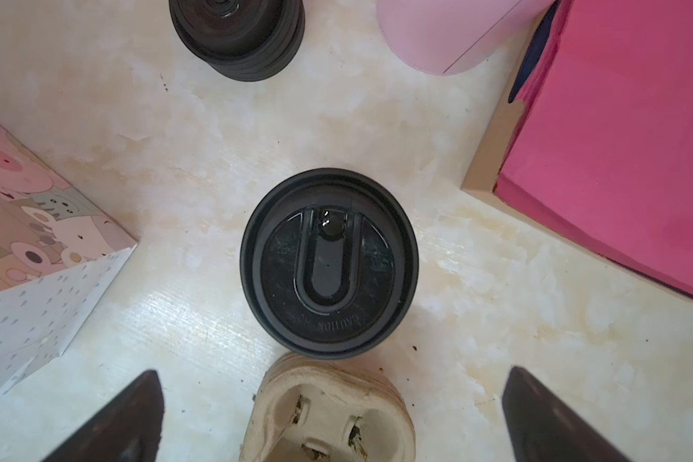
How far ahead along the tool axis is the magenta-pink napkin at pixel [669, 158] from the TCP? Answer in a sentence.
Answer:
Along where the gripper points, the separation between its tips and the magenta-pink napkin at pixel [669, 158] is 15.6 centimetres.
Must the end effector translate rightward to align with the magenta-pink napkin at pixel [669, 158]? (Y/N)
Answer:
Y
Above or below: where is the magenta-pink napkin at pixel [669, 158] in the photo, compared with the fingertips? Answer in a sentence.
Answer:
The magenta-pink napkin at pixel [669, 158] appears above the fingertips in the photo.
